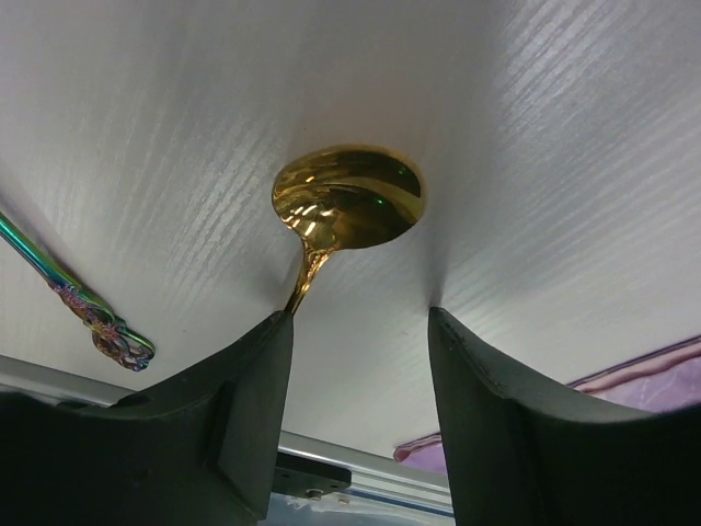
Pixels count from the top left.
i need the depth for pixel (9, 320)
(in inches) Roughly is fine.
The depth is 7in.

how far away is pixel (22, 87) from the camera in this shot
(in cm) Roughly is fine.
Roughly 9cm from the viewpoint.

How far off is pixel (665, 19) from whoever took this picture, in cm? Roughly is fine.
7cm from the camera.

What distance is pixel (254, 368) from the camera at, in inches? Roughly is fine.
Maybe 4in.

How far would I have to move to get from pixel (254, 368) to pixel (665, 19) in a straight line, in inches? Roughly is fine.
Best guess: 4in.

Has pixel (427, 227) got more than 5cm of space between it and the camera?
yes

